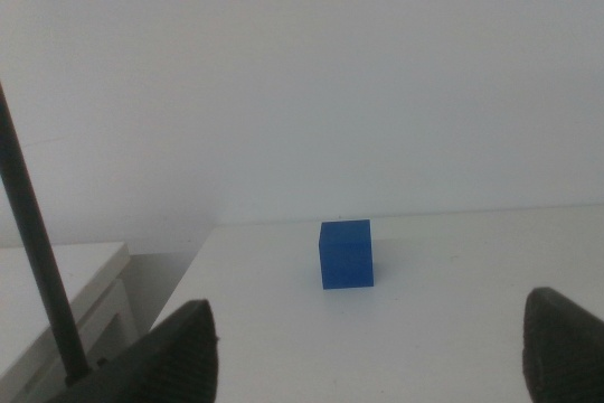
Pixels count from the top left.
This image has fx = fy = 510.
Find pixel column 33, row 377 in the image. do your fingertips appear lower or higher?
higher
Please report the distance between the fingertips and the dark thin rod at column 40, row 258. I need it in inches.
~15.1 in
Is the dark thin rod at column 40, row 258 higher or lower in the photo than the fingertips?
higher
